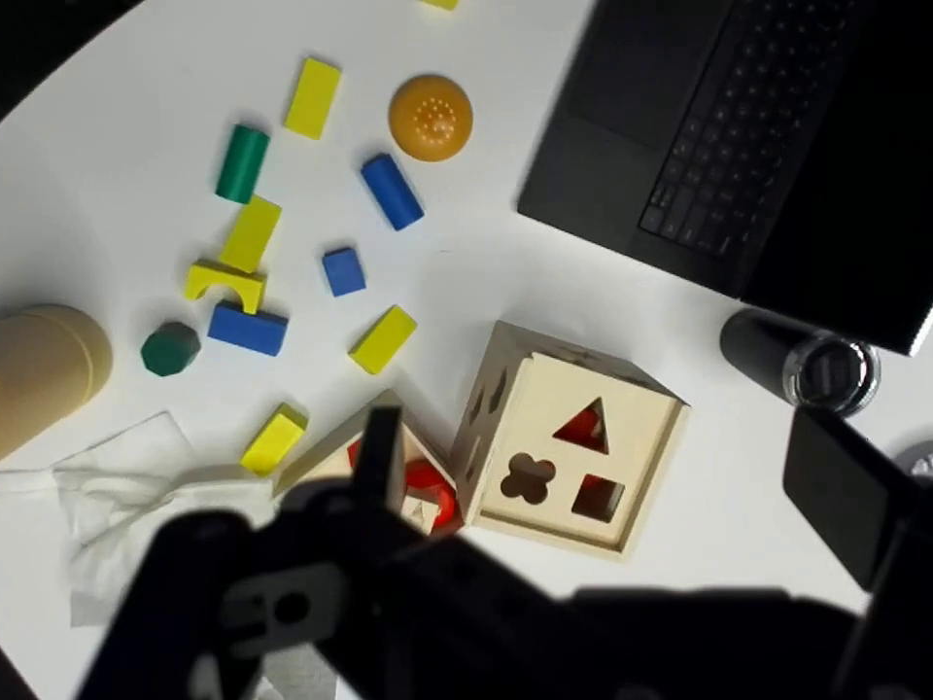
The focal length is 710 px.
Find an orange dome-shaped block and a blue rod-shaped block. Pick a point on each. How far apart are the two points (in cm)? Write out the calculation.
Orange dome-shaped block: pixel (430, 110), depth ≈ 60.1 cm
Blue rod-shaped block: pixel (387, 183), depth ≈ 60.0 cm
Gap in the image plane ≈ 7.1 cm
Depth gap = 60.1 - 60.0 = 0.1 cm
Distance = √(gap in the image plane² + depth gap²) = √(7.1² + 0.1²) = 7.1 cm
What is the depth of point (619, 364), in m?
0.638
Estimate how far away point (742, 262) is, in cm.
66.4
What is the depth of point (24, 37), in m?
1.289
